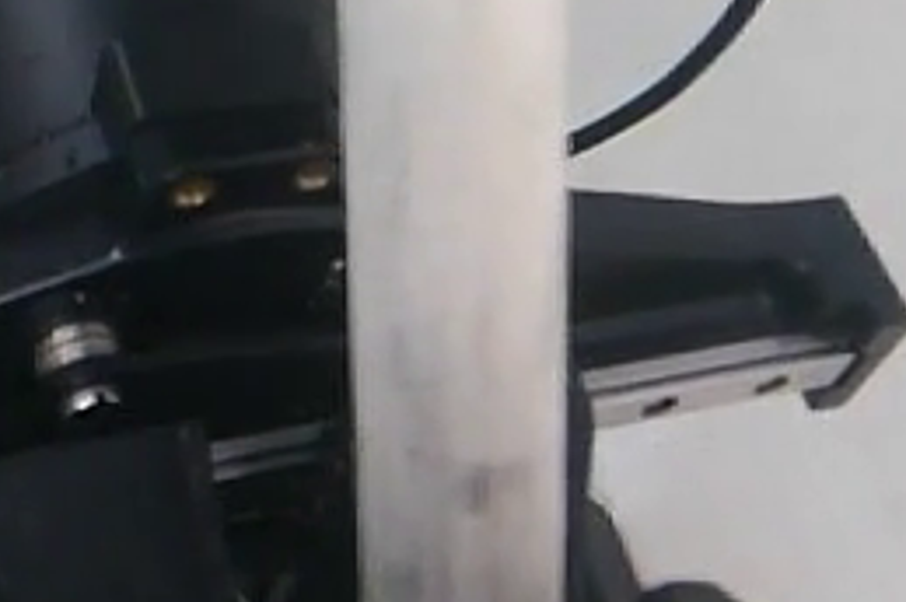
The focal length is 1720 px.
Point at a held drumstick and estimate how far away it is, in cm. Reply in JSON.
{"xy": [456, 173], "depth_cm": 9.9}
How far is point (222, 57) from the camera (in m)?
0.165
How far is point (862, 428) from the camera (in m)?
0.484
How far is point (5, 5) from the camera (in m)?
0.175
